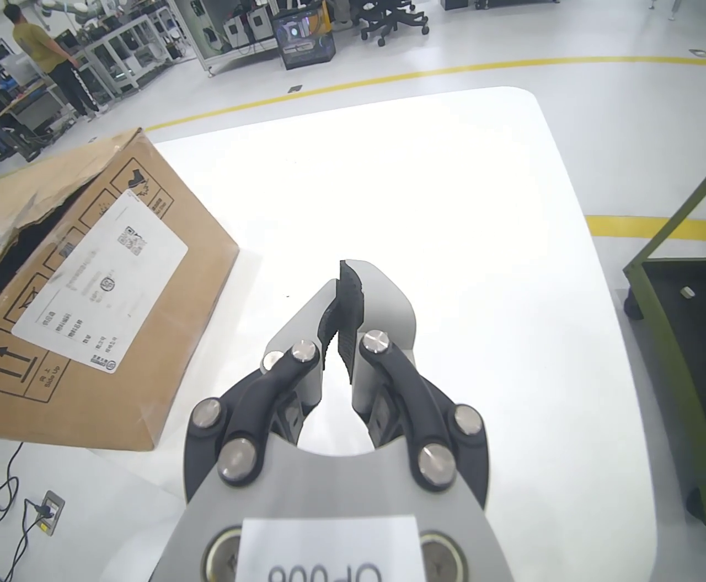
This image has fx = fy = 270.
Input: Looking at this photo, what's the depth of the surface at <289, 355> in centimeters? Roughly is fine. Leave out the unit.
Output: 8
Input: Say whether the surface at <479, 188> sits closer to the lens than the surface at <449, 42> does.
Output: yes
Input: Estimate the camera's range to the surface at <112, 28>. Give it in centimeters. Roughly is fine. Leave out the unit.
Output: 316
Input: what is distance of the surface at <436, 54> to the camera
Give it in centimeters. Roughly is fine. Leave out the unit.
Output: 189
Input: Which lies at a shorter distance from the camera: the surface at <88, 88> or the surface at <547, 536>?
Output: surface at <547, 536>
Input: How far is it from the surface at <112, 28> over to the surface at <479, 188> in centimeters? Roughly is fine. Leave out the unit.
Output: 551
